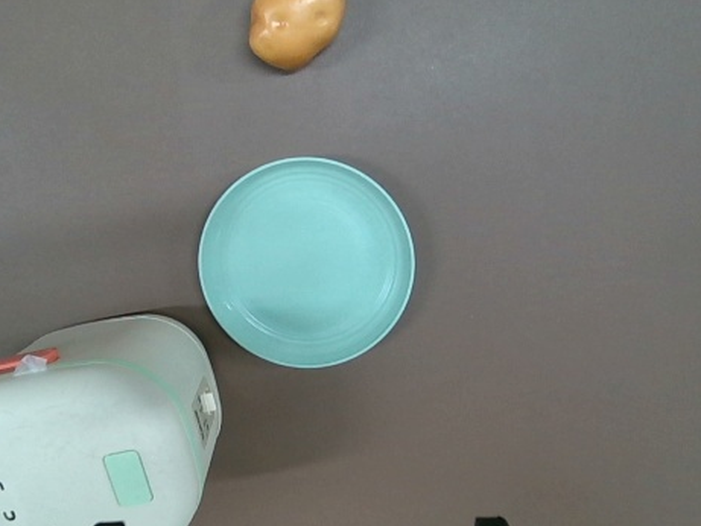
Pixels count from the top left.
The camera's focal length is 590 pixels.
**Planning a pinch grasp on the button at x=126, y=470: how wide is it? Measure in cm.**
2.7 cm

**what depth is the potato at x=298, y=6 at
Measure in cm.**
45.3 cm

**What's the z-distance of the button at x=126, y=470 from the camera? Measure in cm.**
42.1 cm

